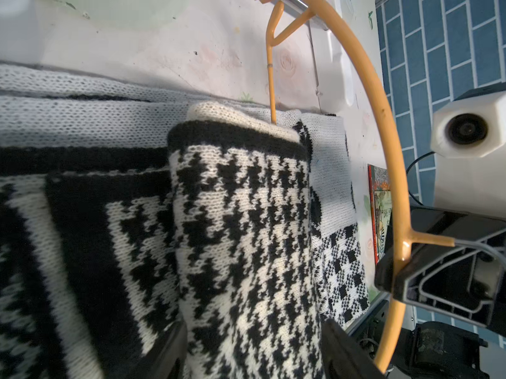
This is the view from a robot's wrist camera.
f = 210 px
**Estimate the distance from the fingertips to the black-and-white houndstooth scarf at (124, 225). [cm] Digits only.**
9.3

